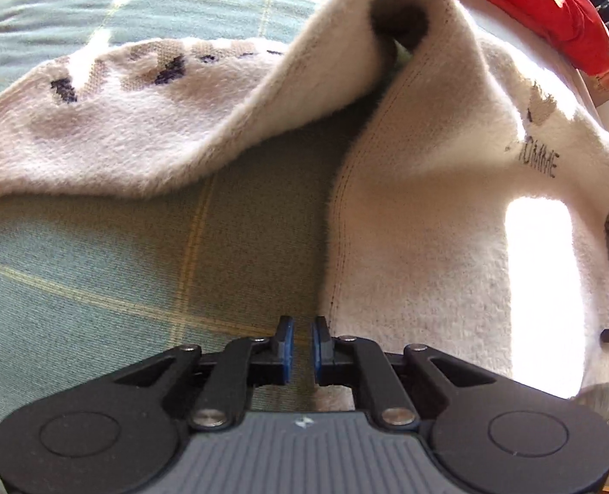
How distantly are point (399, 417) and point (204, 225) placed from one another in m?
0.144

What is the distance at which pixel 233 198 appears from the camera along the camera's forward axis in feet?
0.586

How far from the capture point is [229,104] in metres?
0.178

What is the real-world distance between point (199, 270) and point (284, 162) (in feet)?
0.269

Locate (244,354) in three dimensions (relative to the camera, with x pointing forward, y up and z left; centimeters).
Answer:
(9.3, -3.3, 1.8)

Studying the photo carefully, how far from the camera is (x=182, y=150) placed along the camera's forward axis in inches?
6.38

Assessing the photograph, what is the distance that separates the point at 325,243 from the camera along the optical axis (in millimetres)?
184

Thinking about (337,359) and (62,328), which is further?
(62,328)

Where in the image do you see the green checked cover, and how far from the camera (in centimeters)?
(93,268), 15.1 centimeters

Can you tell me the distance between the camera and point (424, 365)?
0.084m

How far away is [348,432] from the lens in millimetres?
57

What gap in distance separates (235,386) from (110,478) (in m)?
0.041

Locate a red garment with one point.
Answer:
[535, 6]

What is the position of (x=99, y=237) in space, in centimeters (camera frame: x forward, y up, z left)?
(15.5, 0.6, 11.6)

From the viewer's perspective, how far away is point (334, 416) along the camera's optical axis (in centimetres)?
6.2

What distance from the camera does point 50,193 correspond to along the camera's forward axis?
0.147 meters

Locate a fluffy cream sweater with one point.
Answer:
(427, 233)

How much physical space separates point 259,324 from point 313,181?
0.090 metres

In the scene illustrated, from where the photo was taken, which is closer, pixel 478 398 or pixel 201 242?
pixel 478 398

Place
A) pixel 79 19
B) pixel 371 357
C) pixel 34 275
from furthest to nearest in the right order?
pixel 79 19 → pixel 34 275 → pixel 371 357
